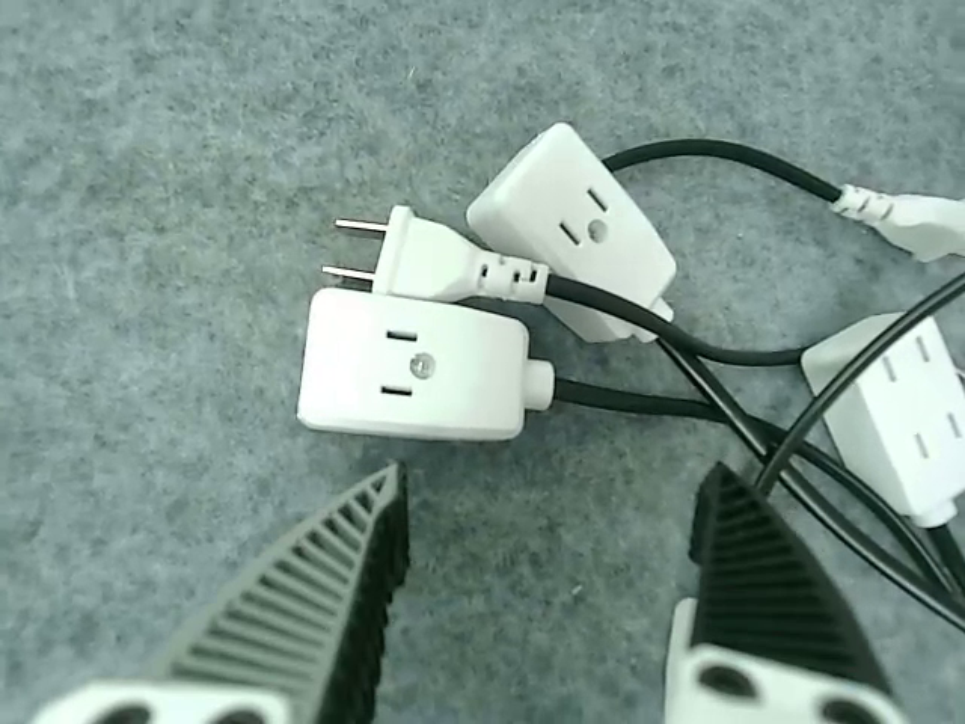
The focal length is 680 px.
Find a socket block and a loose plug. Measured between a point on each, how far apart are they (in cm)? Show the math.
Socket block: at (415, 365), depth: about 14.9 cm
Loose plug: at (415, 255), depth: about 15.7 cm
Gap in the image plane: about 2.5 cm
Depth gap = 15.7 - 14.9 = 0.8 cm
Total distance = sqrt(gap in the image plane^2 + depth gap^2) = sqrt(2.5^2 + 0.8^2) = 2.6 cm
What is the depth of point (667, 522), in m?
0.17
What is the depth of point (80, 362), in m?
0.15
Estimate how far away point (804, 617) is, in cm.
8.3
